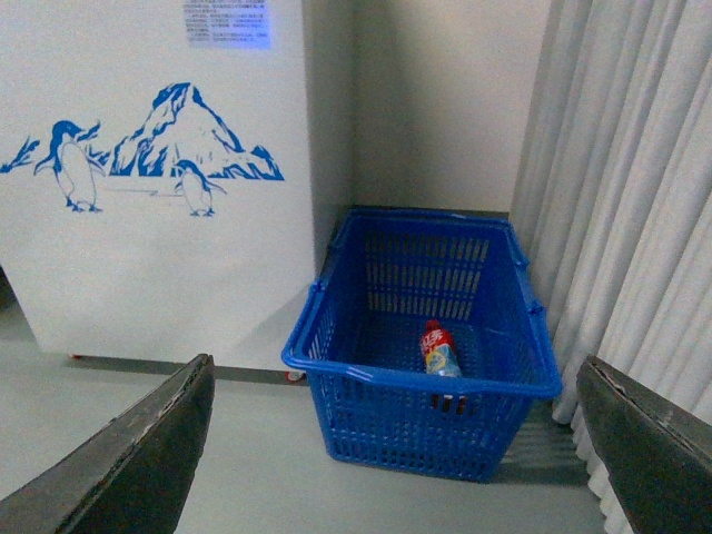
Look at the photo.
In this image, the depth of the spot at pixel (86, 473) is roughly 65 millimeters.
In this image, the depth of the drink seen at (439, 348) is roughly 809 millimeters.
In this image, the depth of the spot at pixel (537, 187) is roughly 873 millimeters.
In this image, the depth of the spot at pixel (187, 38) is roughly 528 millimeters.
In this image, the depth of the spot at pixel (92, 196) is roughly 642 millimeters.
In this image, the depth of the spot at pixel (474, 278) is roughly 920 millimeters.
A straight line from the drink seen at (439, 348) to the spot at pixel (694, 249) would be 445 millimeters long.
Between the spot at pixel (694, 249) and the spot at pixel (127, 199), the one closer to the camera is the spot at pixel (694, 249).
